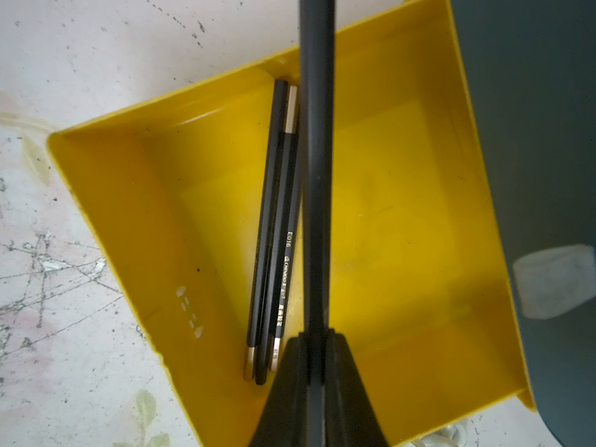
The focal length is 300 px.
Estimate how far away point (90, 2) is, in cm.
15.9
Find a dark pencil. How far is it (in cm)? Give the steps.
Pixel: (288, 138)
Endpoints: (262, 384), (297, 88)
Apparent size = sqrt((297 - 262)^2 + (384 - 88)^2) = 298 px
Real size ≈ 17.6 cm
Distance from the camera = focal length * real size / apparent size = 300 * 17.6 / 298 = 17.7 cm
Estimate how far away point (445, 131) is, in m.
0.190
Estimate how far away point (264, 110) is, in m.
0.177
